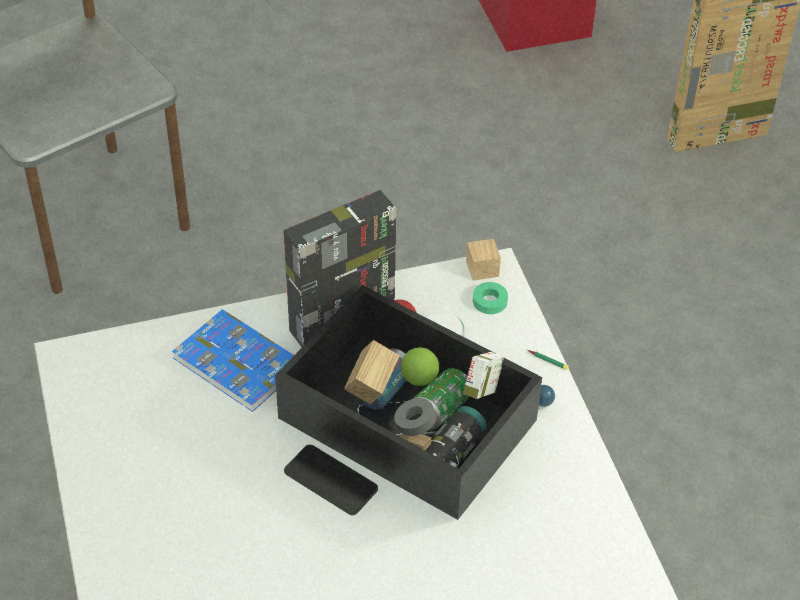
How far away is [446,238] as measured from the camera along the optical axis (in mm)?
4036

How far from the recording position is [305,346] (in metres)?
2.67

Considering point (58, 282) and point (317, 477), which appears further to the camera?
point (58, 282)

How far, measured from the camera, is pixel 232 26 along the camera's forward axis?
463.6 cm

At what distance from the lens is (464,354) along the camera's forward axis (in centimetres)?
270.3

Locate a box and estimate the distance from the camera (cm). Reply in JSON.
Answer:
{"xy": [483, 375], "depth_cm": 258.8}

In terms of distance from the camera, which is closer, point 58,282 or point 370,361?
point 370,361

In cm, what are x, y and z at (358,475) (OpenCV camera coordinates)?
(-7.1, 30.1, 262.5)

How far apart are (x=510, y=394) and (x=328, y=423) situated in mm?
329

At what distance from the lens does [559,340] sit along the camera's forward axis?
149.63 inches

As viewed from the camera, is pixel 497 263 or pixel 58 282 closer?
pixel 497 263

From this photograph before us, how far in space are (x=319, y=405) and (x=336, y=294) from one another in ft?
0.82

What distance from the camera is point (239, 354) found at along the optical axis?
279.0cm

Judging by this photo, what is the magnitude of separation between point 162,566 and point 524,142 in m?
2.13

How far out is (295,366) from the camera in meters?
2.65

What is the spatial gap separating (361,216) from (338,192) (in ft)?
4.84

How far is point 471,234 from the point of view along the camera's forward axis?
4048 mm

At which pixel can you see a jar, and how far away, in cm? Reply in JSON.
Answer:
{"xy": [458, 435], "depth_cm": 261.4}

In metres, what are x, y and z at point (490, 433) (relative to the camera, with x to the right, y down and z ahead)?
(0.151, 0.223, 2.550)
